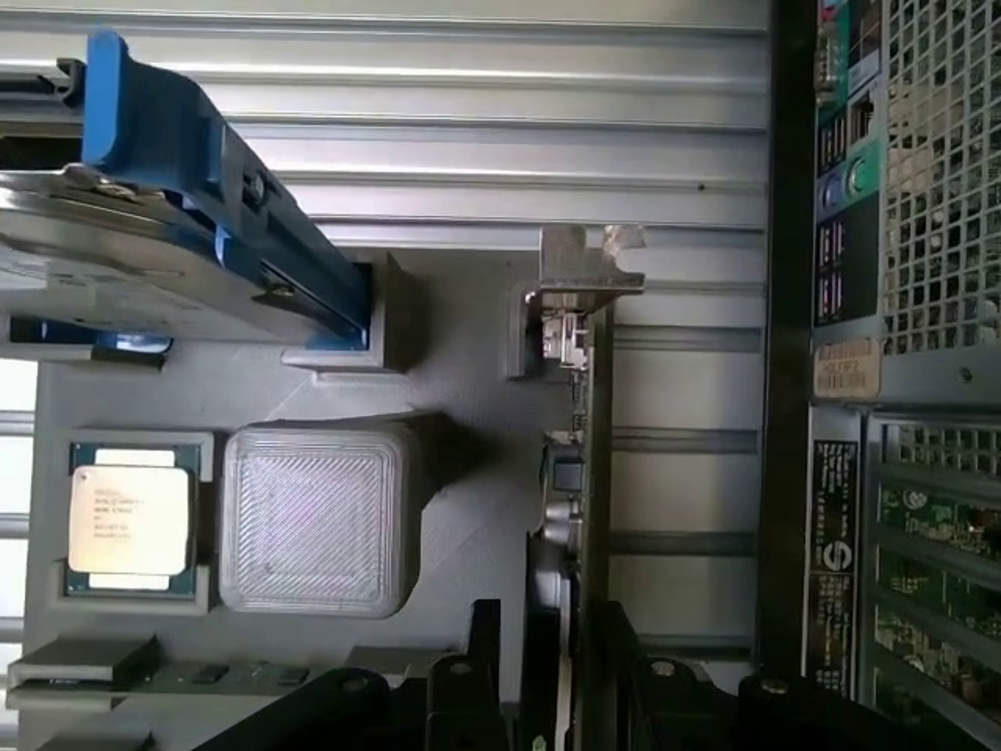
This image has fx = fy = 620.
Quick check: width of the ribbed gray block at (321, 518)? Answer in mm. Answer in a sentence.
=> The ribbed gray block at (321, 518) is roughly 29 mm across.
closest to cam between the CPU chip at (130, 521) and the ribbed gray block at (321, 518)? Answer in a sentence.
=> Between the ribbed gray block at (321, 518) and the CPU chip at (130, 521), the nearer to the camera turns out to be the ribbed gray block.
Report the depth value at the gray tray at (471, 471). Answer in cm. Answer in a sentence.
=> The estimated depth of the gray tray at (471, 471) from the camera is 22.8 cm.
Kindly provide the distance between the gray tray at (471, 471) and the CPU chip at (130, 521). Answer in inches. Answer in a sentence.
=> The vector from the gray tray at (471, 471) to the CPU chip at (130, 521) has a length of 4.7 in.
